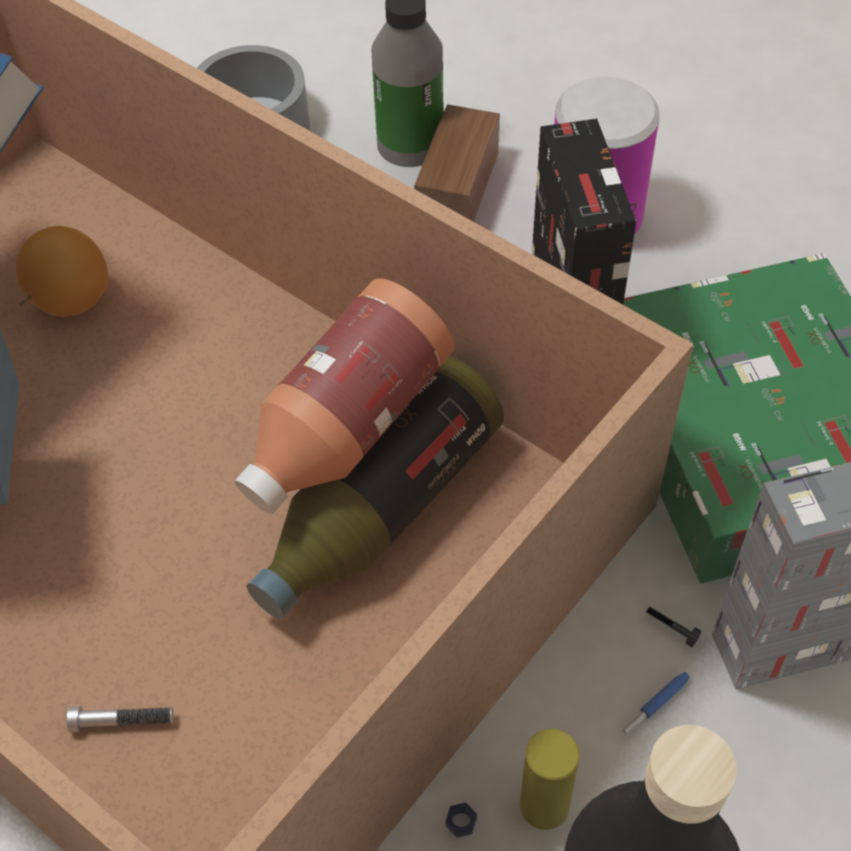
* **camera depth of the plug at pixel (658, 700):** 32 inches
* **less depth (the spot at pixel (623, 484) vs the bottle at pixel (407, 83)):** the spot at pixel (623, 484)
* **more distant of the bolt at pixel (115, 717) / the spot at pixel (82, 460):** the spot at pixel (82, 460)
